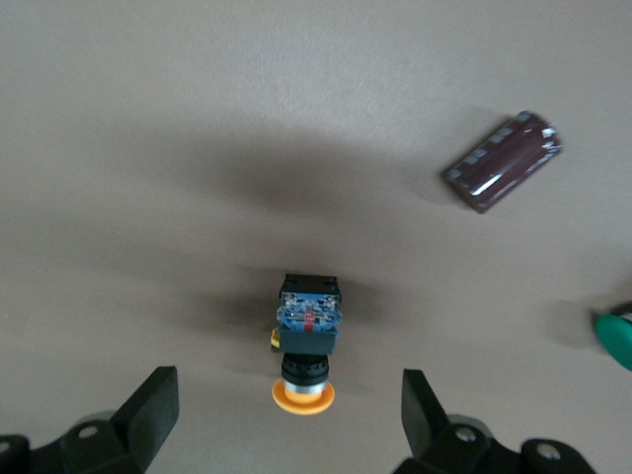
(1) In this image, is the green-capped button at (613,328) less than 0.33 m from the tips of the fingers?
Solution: yes
